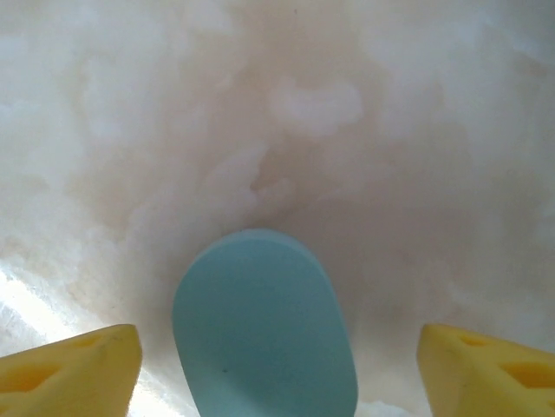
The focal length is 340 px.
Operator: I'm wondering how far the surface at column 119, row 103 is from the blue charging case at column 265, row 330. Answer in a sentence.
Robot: I get 8 cm.
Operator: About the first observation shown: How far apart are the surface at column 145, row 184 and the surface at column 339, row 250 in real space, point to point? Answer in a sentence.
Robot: That's roughly 6 cm.
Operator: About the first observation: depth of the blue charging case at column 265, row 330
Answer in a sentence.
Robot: I'd say 8 cm.
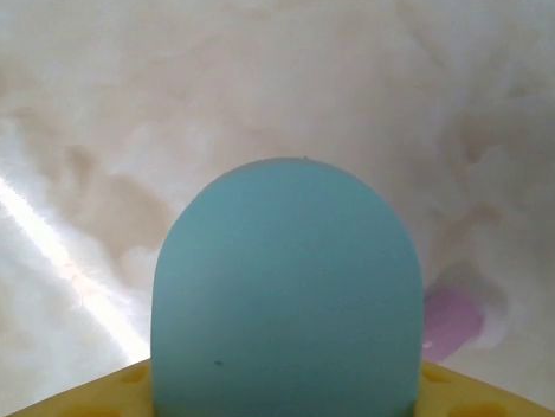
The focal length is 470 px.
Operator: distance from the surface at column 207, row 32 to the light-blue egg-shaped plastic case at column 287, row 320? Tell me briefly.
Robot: 10 cm
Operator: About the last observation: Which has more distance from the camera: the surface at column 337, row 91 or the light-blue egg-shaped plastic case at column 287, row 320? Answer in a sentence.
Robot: That would be the surface at column 337, row 91.
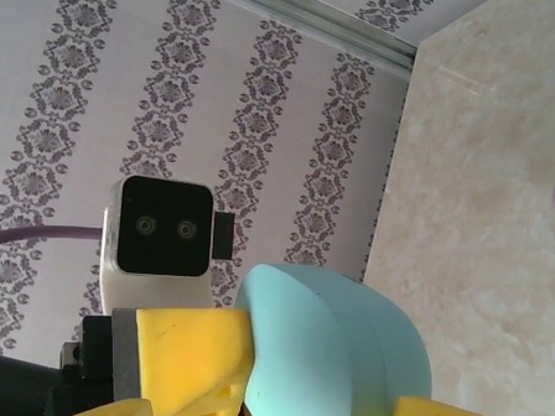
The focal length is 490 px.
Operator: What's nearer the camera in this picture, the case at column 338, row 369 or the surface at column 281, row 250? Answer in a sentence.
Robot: The case at column 338, row 369 is the nearer one.
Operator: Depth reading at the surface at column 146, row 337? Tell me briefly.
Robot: Looks like 13 cm.
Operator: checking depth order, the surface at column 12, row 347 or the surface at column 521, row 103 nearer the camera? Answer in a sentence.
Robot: The surface at column 521, row 103 is closer.
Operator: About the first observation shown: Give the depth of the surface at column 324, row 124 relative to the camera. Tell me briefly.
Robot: 10 cm from the camera.
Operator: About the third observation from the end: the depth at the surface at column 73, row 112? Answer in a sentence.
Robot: It's 10 cm away.
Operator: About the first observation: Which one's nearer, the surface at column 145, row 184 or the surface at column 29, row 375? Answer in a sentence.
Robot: The surface at column 29, row 375 is the nearer one.
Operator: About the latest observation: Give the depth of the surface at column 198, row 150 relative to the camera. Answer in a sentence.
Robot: The camera is 72 cm from the surface at column 198, row 150.
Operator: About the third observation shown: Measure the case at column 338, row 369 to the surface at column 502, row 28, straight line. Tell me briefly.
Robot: 61 cm
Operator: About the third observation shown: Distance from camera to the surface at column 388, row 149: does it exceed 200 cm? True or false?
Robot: False
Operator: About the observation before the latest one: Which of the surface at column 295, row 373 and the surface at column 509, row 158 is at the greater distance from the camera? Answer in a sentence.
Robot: That would be the surface at column 509, row 158.
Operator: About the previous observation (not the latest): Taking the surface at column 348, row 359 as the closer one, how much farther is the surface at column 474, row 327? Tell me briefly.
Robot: Around 6 cm, I think.
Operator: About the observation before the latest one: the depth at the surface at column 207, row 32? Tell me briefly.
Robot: Estimated at 13 cm.
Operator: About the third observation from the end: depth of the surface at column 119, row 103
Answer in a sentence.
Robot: The depth is 10 cm.
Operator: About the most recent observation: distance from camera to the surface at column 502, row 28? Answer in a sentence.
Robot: I'd say 59 cm.
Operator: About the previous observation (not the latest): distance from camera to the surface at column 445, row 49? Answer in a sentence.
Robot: That's 13 cm.
